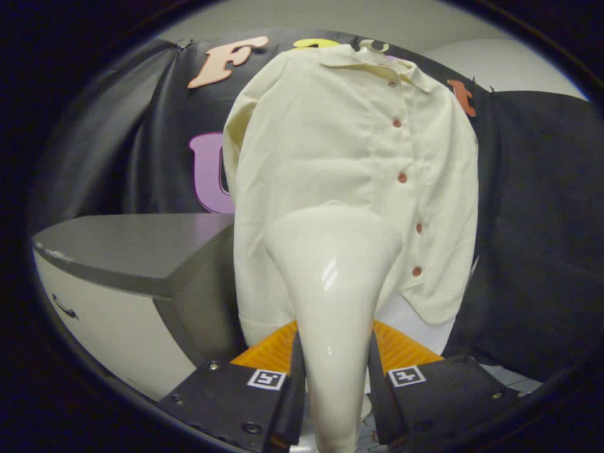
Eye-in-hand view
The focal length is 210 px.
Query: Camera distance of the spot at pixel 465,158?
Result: 10.1 inches.
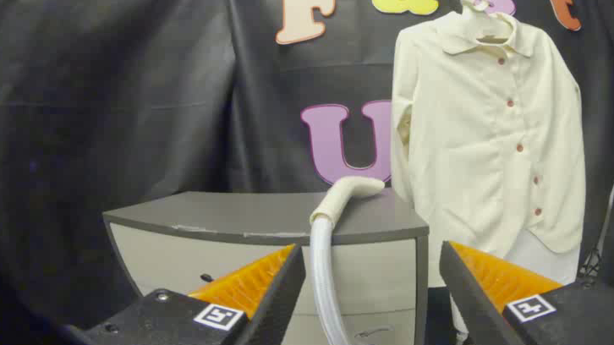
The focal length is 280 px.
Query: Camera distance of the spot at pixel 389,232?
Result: 12.7 inches.
